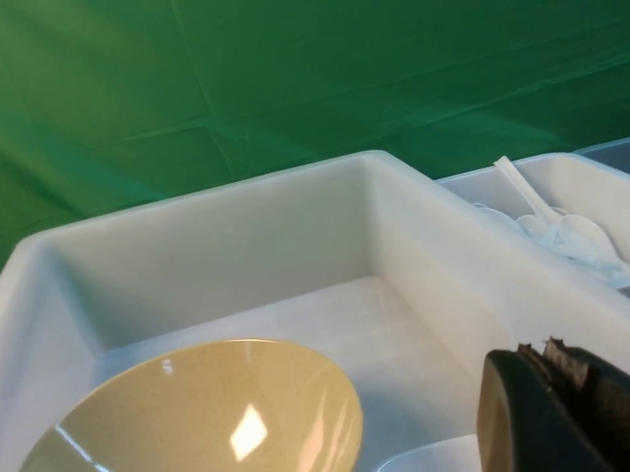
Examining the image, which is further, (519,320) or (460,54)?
(460,54)

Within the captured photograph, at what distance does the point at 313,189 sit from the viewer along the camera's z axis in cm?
66.2

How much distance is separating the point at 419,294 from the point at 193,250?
0.818 ft

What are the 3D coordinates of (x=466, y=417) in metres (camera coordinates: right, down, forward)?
(0.118, 0.142, 0.464)

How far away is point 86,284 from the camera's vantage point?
0.642 meters

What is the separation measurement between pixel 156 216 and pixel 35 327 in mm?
171

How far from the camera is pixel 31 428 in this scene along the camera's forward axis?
0.433 m

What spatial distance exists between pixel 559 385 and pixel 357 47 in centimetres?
61.6

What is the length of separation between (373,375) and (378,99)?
330 mm

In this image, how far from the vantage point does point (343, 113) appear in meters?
0.697

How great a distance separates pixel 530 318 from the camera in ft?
1.317

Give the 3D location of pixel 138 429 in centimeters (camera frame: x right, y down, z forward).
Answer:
(-13.0, 14.3, 43.6)

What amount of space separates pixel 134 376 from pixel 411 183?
1.006ft

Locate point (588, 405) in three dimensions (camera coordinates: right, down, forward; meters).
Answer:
(0.045, 0.028, 0.098)

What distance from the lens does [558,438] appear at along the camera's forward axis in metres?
0.092

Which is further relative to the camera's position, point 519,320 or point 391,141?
point 391,141

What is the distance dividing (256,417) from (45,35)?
455 millimetres

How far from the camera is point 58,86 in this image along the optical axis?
64.4 cm

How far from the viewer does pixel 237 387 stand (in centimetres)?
45.8

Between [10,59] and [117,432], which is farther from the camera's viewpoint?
[10,59]

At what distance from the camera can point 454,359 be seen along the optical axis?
1.737ft
